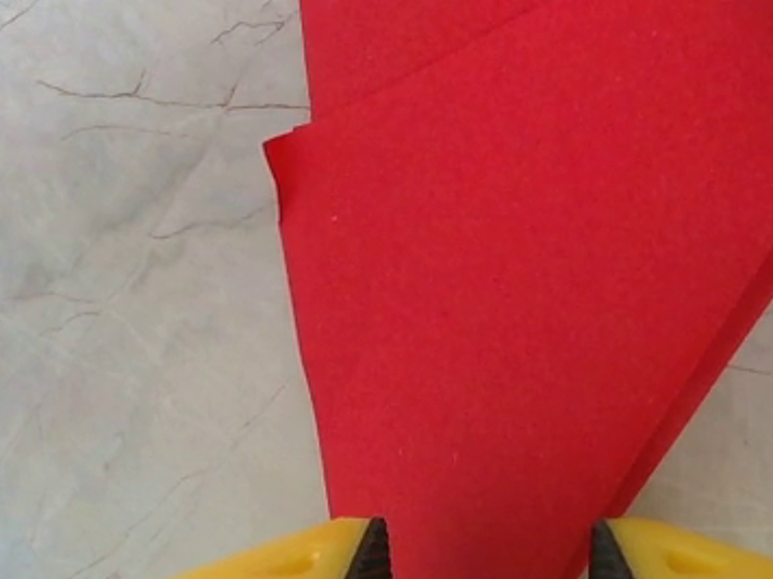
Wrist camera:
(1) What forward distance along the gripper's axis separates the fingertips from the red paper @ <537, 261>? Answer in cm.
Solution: 2.9 cm.
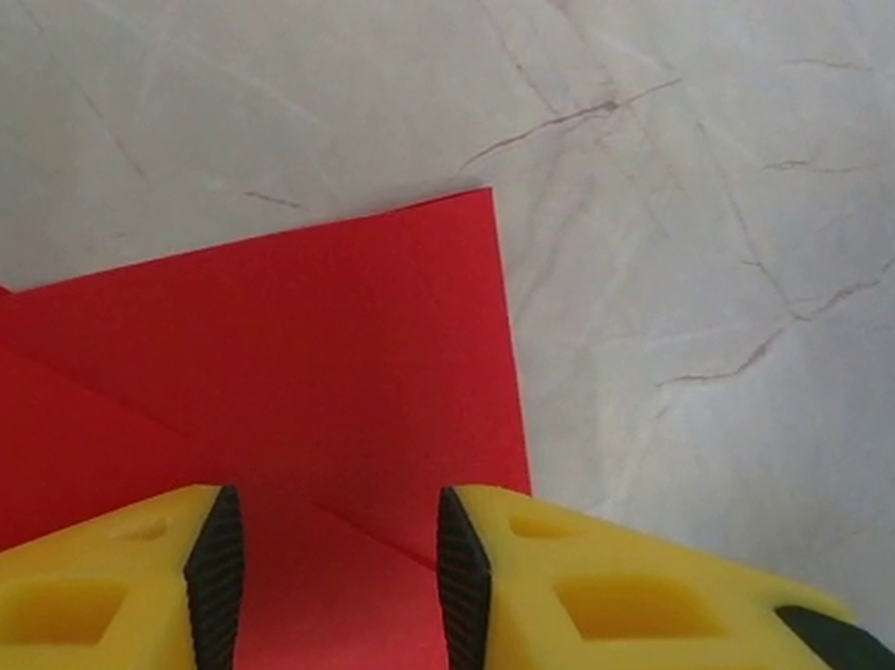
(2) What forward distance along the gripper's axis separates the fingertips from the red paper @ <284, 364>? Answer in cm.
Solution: 1.0 cm.
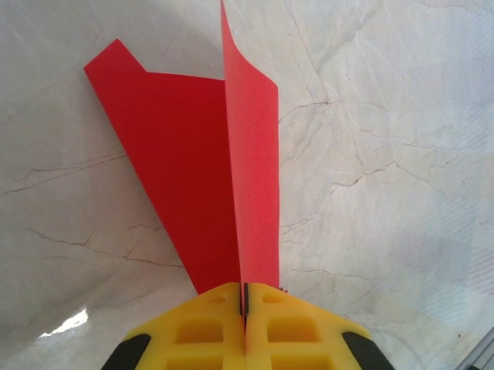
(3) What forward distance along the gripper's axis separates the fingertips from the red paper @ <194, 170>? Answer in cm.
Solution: 3.5 cm.
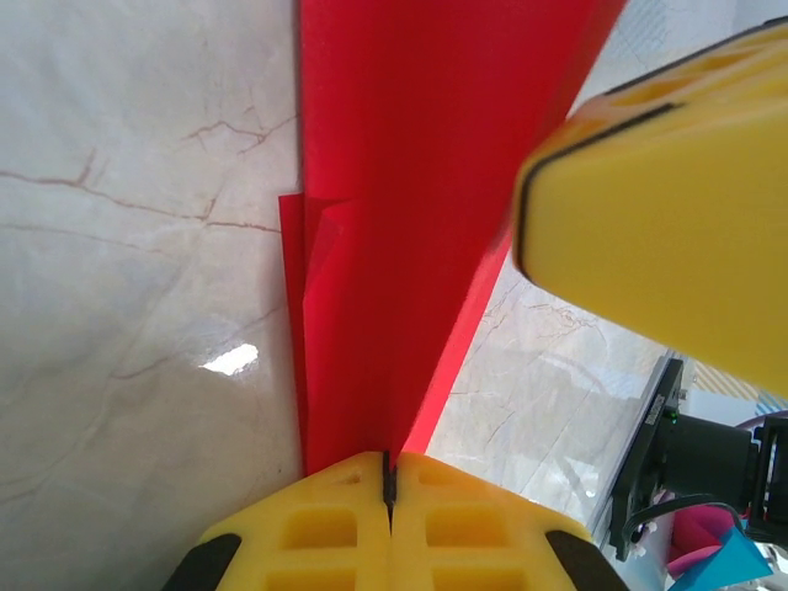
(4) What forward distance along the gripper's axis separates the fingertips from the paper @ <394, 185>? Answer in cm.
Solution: 0.8 cm.
